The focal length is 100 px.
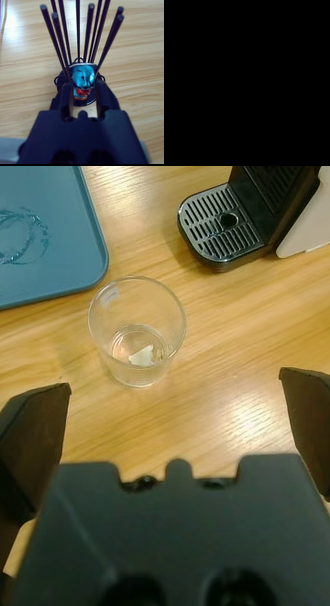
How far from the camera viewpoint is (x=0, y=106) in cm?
22.5

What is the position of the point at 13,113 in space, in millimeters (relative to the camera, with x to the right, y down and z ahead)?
(-152, 69, 223)

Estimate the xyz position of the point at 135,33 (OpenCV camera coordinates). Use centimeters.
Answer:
(15.9, -14.5, 30.7)

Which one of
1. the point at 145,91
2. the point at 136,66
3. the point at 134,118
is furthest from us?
the point at 136,66

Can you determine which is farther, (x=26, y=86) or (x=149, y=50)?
(x=149, y=50)

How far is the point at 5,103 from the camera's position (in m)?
0.228

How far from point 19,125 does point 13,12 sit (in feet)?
1.076

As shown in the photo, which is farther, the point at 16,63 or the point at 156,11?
the point at 156,11

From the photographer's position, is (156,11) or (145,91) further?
(156,11)

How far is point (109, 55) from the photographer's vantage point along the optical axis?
280 mm

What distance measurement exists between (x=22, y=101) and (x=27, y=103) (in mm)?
15

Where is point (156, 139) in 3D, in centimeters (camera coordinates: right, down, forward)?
(16.8, 13.0, 21.7)

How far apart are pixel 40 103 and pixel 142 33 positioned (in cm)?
34.6

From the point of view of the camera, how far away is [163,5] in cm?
35.4

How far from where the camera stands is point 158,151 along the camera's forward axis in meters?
0.209

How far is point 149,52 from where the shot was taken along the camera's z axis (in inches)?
11.35

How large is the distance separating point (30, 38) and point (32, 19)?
6.5cm

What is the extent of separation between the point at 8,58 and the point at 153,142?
40.1 cm

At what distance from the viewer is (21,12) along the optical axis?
31.1 centimetres

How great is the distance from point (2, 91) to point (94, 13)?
33.4 cm

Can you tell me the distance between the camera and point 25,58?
26.5 centimetres

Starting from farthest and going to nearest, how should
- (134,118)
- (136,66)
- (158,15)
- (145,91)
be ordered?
1. (158,15)
2. (136,66)
3. (145,91)
4. (134,118)

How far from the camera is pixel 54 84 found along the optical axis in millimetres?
247
